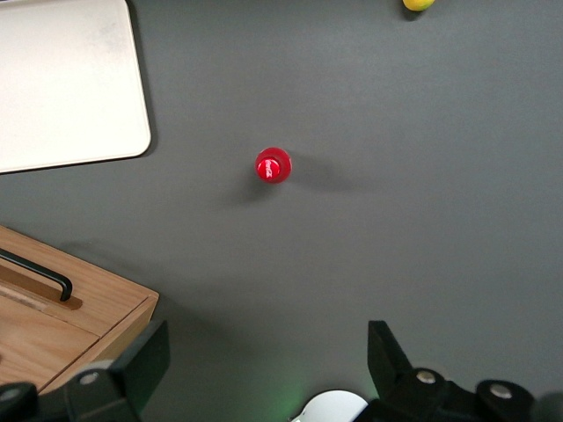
**Question:** Estimate the distance from the camera to the surface at x=409, y=347.
**Answer:** 64.8 cm.

**Question:** Compute the depth of the surface at x=442, y=64 in camera coordinates.
**Answer:** 56.1 cm.

**Question:** please estimate depth for the surface at x=485, y=141
**Answer:** 58.1 cm.

**Question:** Judging from the image, how far is the surface at x=389, y=92 from the surface at x=485, y=141?
**Answer:** 18.7 cm.

**Question:** Depth reading at the surface at x=158, y=225?
**Answer:** 61.8 cm.

